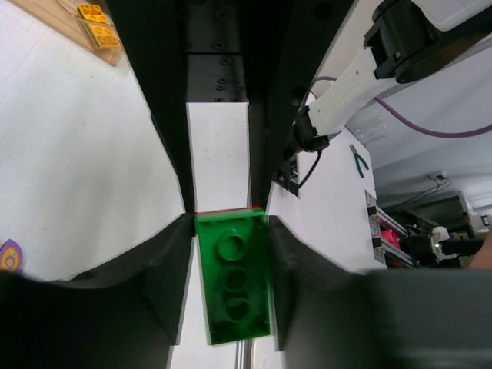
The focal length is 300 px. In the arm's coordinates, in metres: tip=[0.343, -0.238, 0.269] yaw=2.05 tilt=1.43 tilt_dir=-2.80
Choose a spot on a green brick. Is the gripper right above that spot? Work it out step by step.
Green brick: pixel (232, 280)
Going straight down, the gripper lands at: (229, 221)
Error right in the picture ≈ 0.006 m
Error up in the picture ≈ -0.027 m
Picture right, in the arm's axes = (cos(yaw), sin(yaw)) = (cos(2.05), sin(2.05)) = (-0.461, 0.887)
Picture up, in the arm's axes = (-sin(yaw), cos(yaw)) = (-0.887, -0.461)
Move = error right · picture right + error up · picture up = 0.006 · (-0.461, 0.887) + (-0.027) · (-0.887, -0.461) = (0.021, 0.018) m
Goal = tip + move = (0.343, -0.238) + (0.021, 0.018) = (0.364, -0.220) m
Length of the move = √(0.021² + 0.018²) = 0.028 m
Lined up (within 0.02 m)? 0.028 ≥ 0.02, so no
